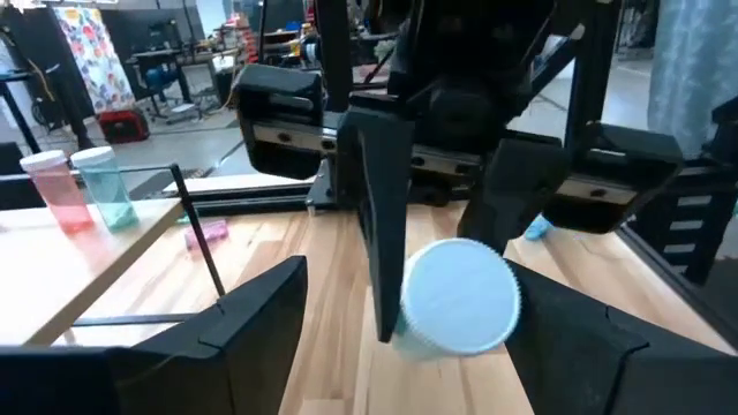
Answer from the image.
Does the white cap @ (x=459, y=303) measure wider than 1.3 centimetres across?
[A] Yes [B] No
A
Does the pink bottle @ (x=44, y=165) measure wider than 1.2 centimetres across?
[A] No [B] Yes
B
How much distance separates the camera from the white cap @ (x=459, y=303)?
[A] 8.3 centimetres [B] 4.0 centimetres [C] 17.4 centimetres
A
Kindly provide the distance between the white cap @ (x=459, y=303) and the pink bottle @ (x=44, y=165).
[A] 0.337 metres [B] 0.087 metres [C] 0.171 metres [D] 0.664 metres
A
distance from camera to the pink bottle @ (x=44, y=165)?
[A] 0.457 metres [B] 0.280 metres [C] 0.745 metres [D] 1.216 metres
B
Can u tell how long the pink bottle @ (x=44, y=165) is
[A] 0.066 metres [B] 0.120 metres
A
